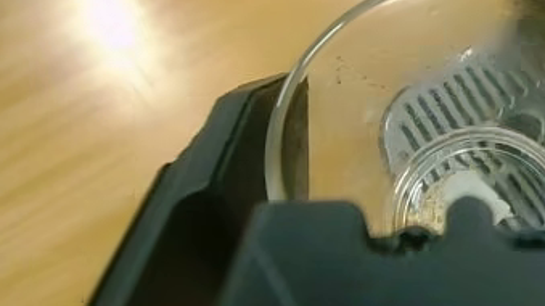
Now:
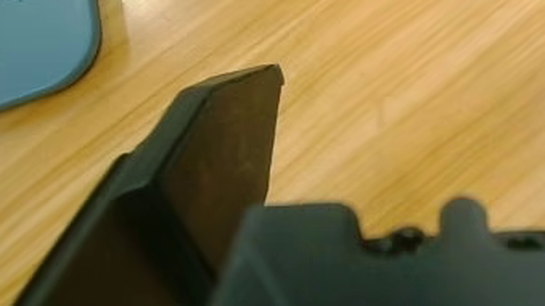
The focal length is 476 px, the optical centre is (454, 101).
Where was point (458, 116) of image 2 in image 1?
out of view
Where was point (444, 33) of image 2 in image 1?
out of view
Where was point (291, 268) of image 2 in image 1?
on the gripper
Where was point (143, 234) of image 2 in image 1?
on the gripper
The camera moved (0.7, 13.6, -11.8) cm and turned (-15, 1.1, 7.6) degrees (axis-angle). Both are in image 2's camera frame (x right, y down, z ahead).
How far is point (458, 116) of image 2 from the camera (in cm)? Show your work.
Same point in image 1: out of view, so can't triangulate
Estimated depth: about 28.1 cm
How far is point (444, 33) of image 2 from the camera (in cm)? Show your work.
Same point in image 1: out of view, so can't triangulate
Estimated depth: about 29.3 cm
